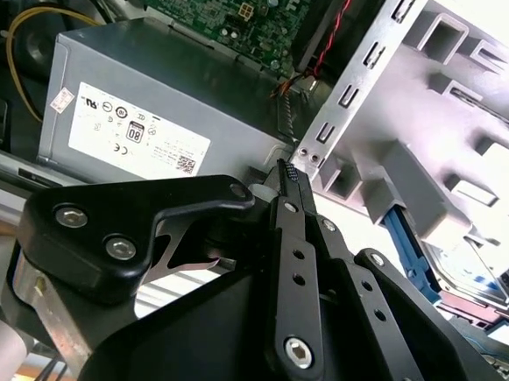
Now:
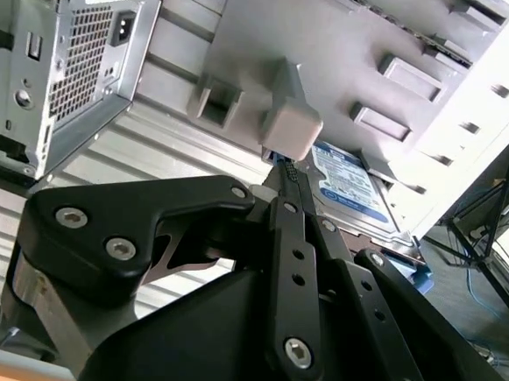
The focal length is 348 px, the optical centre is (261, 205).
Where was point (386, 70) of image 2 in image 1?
[485, 152]
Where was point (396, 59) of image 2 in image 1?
[495, 144]
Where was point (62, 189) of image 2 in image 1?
on the gripper
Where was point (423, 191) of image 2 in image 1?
[498, 243]
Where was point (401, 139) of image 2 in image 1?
[489, 205]
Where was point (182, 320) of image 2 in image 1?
on the gripper
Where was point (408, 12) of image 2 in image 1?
[507, 106]
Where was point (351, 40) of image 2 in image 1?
[455, 127]
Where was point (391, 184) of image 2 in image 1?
[481, 244]
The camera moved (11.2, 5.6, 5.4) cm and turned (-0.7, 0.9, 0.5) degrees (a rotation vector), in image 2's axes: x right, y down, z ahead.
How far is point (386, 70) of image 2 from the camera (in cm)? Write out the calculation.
Match in image 1: (485, 152)
Lens distortion: small
With the camera's turn undone = (485, 152) rotated by (0.7, -0.9, -0.5) degrees = (477, 146)
Parallax in x = 477 - 386 = 91 px
Pixels from centre = 477 - 261 = 216 px
Depth = (focal length * move right - pixels from centre * move ahead) / parallax = (348 * 11.2 - 216 * 5.4) / 91 = (3897.6 - 1166.4) / 91 = 2731.2 / 91 = 30.0 cm
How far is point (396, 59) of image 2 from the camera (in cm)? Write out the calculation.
Match in image 1: (495, 144)
Lens distortion: small
With the camera's turn undone = (495, 144) rotated by (0.7, -0.9, -0.5) degrees = (487, 138)
Parallax in x = 487 - 396 = 91 px
Pixels from centre = 487 - 261 = 226 px
Depth = (focal length * move right - pixels from centre * move ahead) / parallax = (348 * 11.2 - 226 * 5.4) / 91 = (3897.6 - 1220.4) / 91 = 2677.2 / 91 = 29.4 cm
